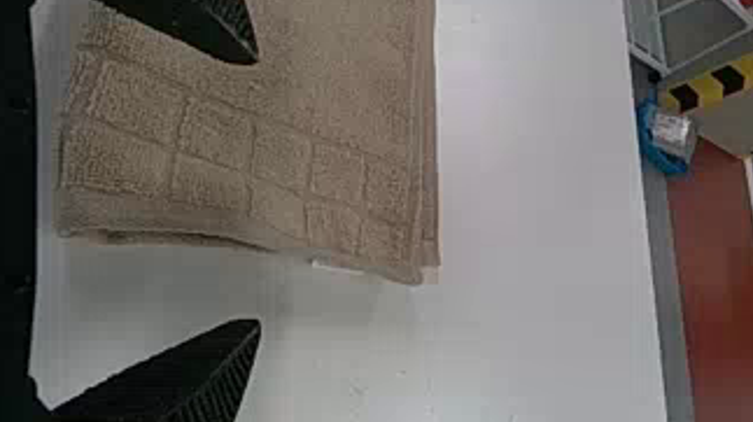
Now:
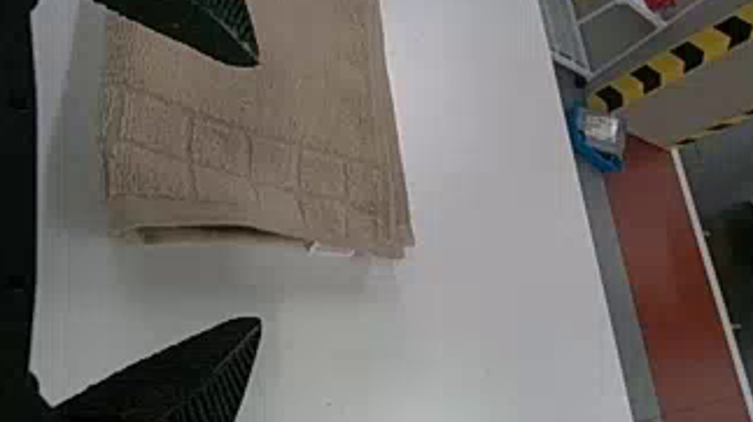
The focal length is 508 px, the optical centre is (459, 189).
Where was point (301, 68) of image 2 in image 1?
[330, 44]
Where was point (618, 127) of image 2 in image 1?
[690, 129]
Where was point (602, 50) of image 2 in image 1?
[683, 45]
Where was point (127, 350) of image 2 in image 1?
[67, 373]
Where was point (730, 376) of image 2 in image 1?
out of view
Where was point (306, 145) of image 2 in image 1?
[323, 137]
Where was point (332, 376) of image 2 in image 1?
[319, 417]
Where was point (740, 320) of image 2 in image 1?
out of view
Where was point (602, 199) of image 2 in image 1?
[662, 204]
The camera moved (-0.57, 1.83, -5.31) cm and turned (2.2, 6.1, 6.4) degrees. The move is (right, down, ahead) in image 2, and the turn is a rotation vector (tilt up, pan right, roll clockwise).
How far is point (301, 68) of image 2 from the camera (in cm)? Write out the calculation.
Match in image 1: (330, 44)
Lens distortion: small
With the camera's turn undone = (330, 44) rotated by (-2.2, -6.1, -6.4) degrees = (257, 79)
Shift in x = 257 − 301 = -44 px
Pixels from centre = 257 − 459 = -202 px
Depth = (focal length × move right − pixels from centre × move ahead) / shift = (508 × (-0.57) − (-202) × (-5.31)) / (-44) = (-289.56 − 1072.62) / (-44) = -1362.18 / (-44) = 31.0 cm
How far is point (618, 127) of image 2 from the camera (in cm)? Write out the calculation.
Match in image 1: (690, 129)
Lens distortion: small
With the camera's turn undone = (690, 129) rotated by (-2.2, -6.1, -6.4) degrees = (620, 129)
Shift in x = 620 − 618 = 2 px, too small to triangulate
Depth by eye ≈ 218.1 cm
